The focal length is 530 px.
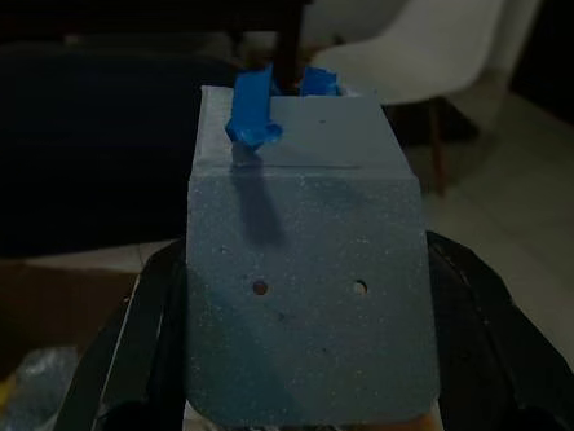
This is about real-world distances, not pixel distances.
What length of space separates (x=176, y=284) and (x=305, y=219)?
24 mm

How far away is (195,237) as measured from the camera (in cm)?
9.2

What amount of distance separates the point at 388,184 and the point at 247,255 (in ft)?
0.092

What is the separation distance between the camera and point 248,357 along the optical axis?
9.1cm

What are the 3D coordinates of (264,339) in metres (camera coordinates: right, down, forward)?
(-0.004, 0.021, 0.091)

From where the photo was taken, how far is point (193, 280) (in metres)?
0.090

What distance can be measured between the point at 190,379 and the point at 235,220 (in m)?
0.027

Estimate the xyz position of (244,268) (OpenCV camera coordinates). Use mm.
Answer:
(-7, 9, 91)

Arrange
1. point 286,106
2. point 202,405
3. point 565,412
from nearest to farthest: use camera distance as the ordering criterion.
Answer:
point 565,412, point 202,405, point 286,106

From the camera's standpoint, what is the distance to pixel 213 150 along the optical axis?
0.099m

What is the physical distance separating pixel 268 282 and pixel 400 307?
0.076 feet

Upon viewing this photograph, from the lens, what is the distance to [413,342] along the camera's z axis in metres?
0.093

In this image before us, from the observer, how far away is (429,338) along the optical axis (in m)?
0.093

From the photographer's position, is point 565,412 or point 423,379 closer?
point 565,412

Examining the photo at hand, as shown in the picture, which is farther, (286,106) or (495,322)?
(286,106)

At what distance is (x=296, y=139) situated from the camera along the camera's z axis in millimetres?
104

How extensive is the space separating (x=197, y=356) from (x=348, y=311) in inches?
1.04

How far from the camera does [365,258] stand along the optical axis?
94 millimetres

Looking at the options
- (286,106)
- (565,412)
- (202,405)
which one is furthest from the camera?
(286,106)

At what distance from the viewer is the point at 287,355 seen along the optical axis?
0.300ft

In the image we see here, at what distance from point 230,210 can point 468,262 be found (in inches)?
1.66

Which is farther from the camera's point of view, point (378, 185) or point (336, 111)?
point (336, 111)

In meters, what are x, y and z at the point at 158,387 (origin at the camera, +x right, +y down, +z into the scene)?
(-0.017, 0.023, 0.072)
